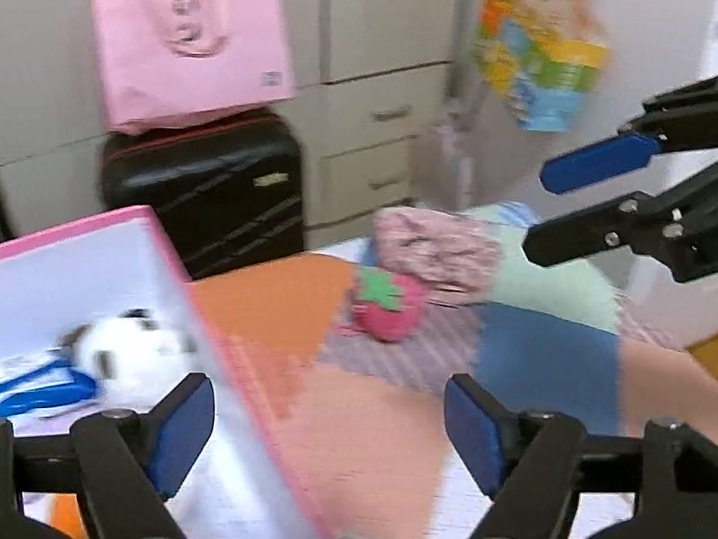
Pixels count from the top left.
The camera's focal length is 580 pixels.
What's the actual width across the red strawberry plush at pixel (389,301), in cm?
About 5.5 centimetres.
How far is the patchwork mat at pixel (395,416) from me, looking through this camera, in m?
About 0.392 metres.
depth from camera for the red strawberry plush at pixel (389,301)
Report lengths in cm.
About 43.2 centimetres.
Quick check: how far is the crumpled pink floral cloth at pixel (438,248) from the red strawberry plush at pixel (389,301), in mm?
About 86 millimetres.
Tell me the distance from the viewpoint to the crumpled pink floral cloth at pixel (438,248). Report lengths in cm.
About 49.1 centimetres.
